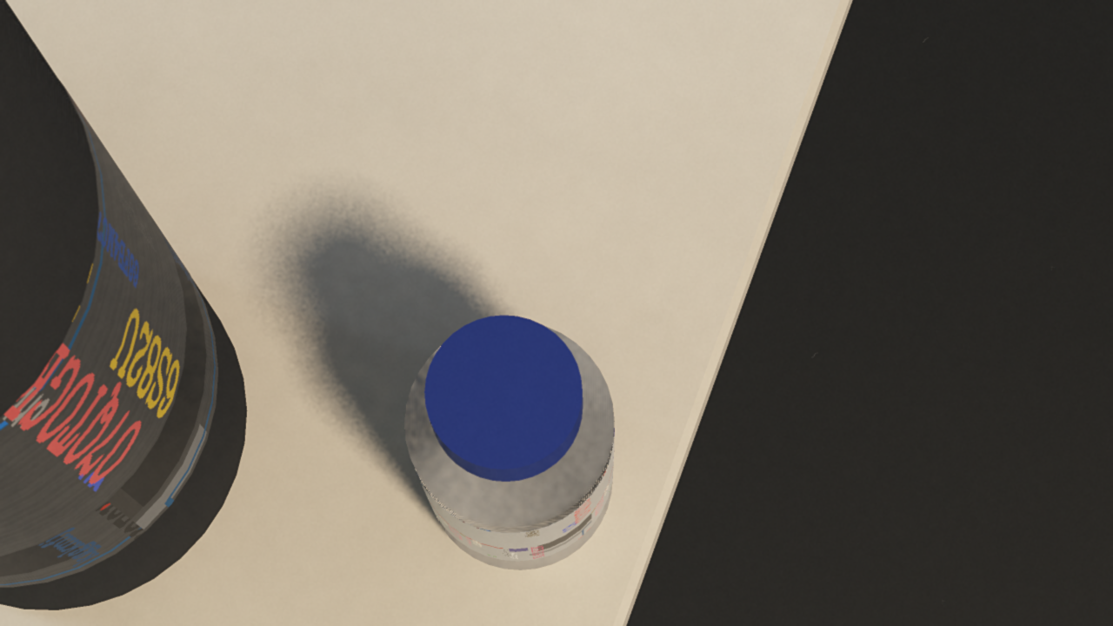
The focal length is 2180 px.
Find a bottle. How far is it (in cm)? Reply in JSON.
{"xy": [513, 442], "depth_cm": 41.1}
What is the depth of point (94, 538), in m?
0.439
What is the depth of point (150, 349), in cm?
40.3
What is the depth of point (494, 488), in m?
0.426
